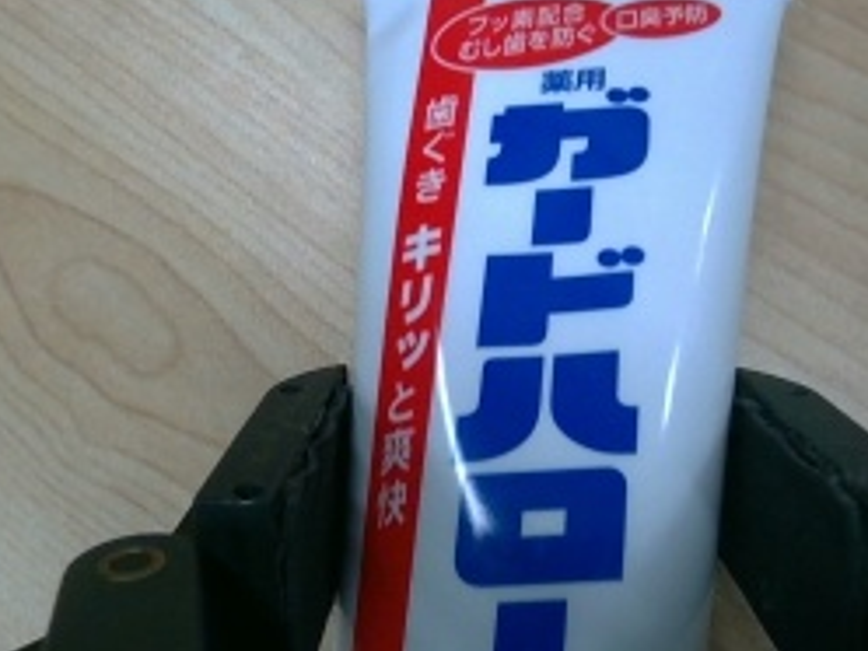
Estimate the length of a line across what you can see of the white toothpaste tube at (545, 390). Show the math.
Real span ≈ 4.1 cm
Edges: (354, 382), (728, 399)
Span in the image = √((728 − 354)² + (399 − 382)²) = 374 px
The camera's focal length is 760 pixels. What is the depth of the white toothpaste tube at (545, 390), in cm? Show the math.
Distance = focal length × real span / span in the image = 760 × 4.1 / 374 = 8.3 cm
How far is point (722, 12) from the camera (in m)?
0.097
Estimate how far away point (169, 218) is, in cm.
11.9
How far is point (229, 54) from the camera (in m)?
0.121
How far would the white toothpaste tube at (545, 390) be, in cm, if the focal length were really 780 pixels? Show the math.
Distance = focal length × real span / span in the image = 780 × 4.1 / 374 = 8.6 cm
